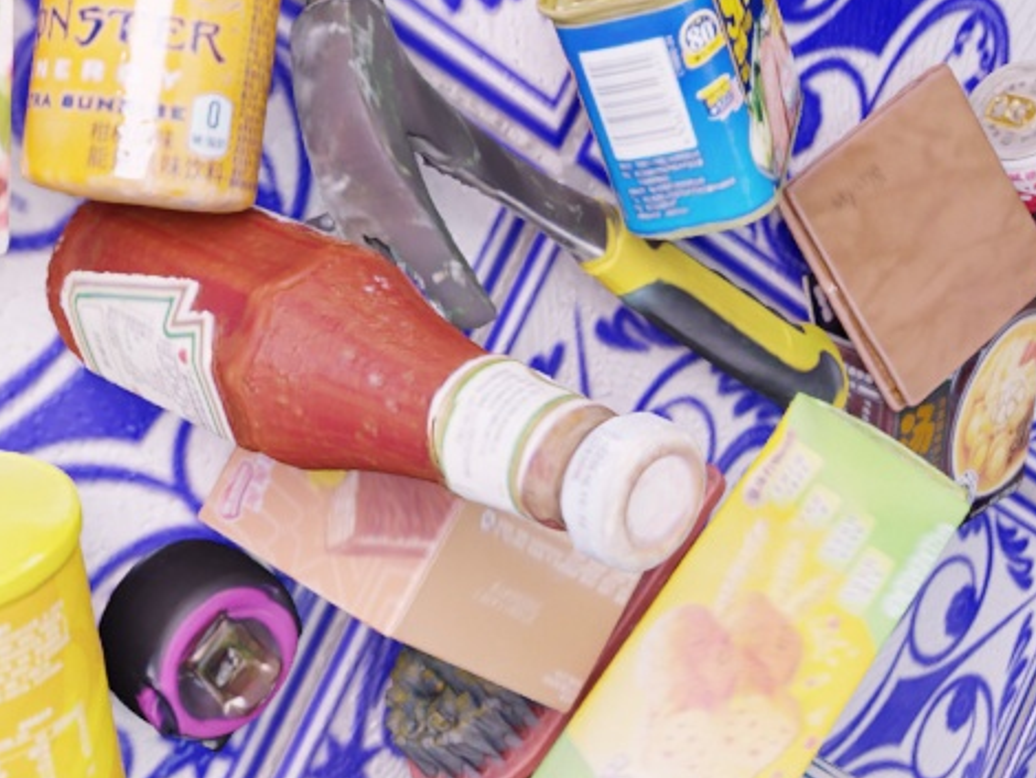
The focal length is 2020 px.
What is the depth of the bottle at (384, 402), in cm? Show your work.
Endpoints: (51, 256), (704, 493)
Actual span ≈ 17.2 cm
Span in pixels = sqrt((704 - 51)^2 + (493 - 256)^2) = 695 px
Depth = focal length * actual span / span in pixels = 2020 * 17.2 / 695 = 50.0 cm
